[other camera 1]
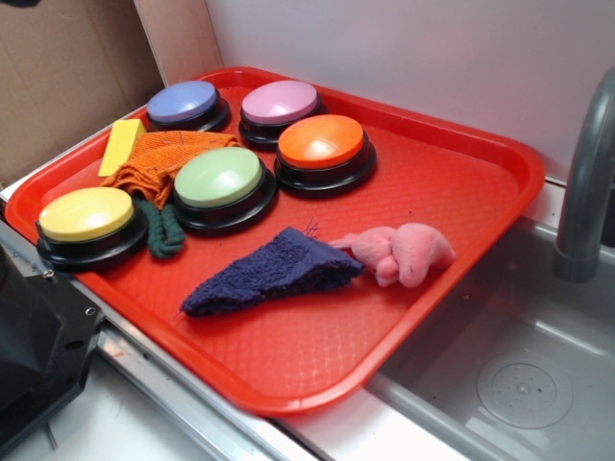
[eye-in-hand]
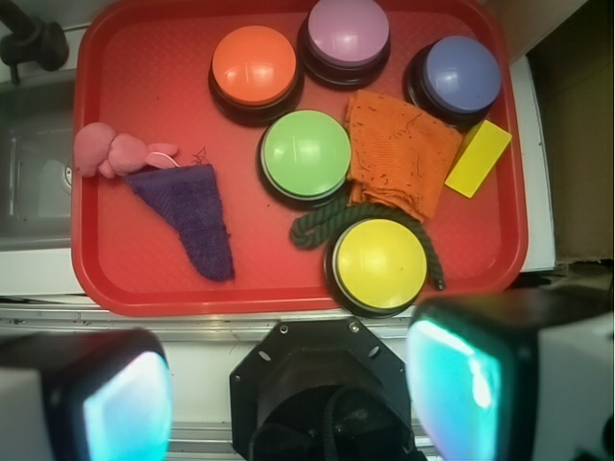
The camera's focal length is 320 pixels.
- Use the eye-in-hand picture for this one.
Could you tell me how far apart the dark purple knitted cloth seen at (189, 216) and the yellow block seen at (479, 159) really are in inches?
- 10.8 inches
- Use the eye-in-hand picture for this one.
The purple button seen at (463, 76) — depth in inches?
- 10.9 inches
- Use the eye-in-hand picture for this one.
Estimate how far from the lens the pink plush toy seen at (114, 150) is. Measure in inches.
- 10.3 inches
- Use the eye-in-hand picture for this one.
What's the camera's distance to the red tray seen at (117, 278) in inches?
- 11.2 inches
